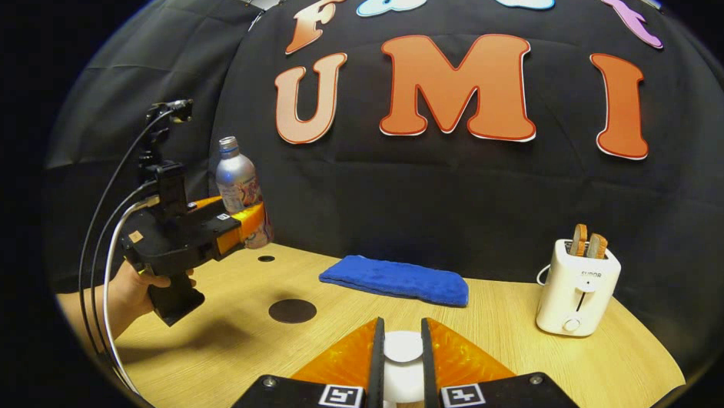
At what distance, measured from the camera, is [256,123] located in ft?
2.959

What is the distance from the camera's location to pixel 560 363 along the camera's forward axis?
20.2cm

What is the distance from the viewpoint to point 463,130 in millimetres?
522

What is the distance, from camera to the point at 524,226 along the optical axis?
483mm

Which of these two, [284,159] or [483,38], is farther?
[284,159]

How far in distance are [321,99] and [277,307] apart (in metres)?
0.672

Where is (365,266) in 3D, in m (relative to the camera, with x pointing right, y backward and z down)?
(0.006, -0.650, 0.193)

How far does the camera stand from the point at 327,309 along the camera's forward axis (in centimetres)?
47.3

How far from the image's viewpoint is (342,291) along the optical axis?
562 millimetres

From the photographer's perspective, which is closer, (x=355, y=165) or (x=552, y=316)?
(x=552, y=316)

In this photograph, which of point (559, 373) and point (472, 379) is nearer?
point (472, 379)

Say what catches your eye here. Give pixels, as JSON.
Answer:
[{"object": "white teacup lid", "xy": [403, 346]}]

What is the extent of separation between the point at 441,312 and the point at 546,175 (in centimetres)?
41.4

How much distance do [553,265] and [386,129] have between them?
53.7cm

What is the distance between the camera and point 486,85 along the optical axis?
0.459 meters

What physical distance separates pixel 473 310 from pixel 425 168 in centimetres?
39.7

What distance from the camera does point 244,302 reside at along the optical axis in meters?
0.469

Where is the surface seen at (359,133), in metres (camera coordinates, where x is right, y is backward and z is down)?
(-0.012, -0.669, -0.224)
